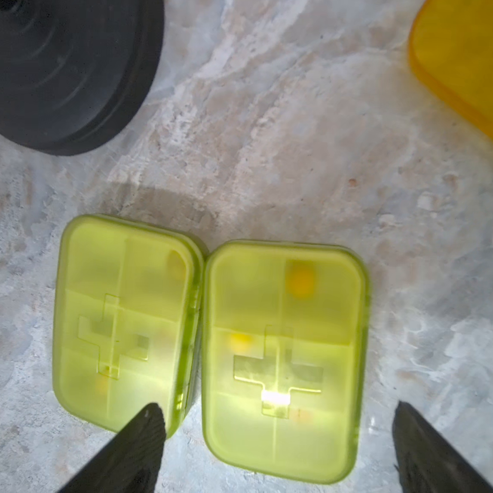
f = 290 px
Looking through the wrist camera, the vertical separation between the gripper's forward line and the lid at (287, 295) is 1.9 cm up.
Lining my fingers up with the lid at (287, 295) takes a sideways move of 0.5 cm right.
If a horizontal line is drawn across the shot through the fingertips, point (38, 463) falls below it.
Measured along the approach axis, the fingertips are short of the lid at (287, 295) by 3.7 cm.
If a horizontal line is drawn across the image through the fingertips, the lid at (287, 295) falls above it.
